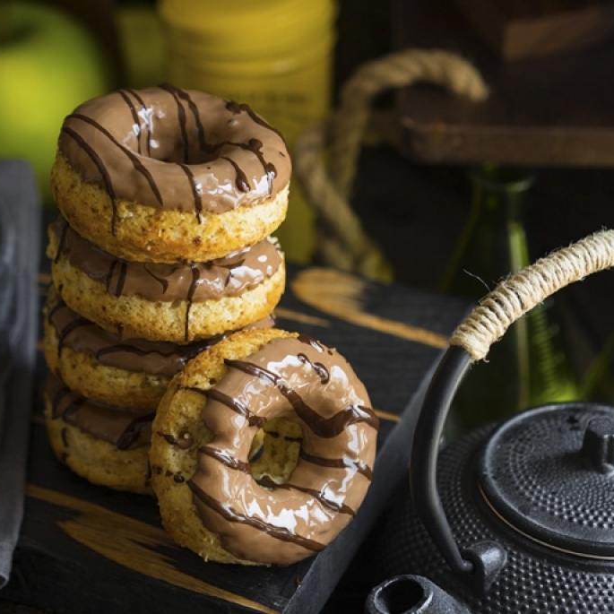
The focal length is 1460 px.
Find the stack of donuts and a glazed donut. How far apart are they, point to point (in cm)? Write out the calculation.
Stack of donuts: at (190, 329), depth ≈ 46.6 cm
Glazed donut: at (228, 438), depth ≈ 44.2 cm
Difference in the image plane ≈ 3.5 cm
Depth difference = 46.6 - 44.2 = 2.4 cm
Distance = sqrt(difference in the image plane^2 + depth difference^2) = sqrt(3.5^2 + 2.4^2) = 4.2 cm
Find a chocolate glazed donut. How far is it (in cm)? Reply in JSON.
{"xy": [170, 174], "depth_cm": 44.1}
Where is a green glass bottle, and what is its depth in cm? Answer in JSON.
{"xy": [530, 335], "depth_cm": 67.5}
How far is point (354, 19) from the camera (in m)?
0.913
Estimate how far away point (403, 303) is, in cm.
61.6
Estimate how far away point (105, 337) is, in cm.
48.0
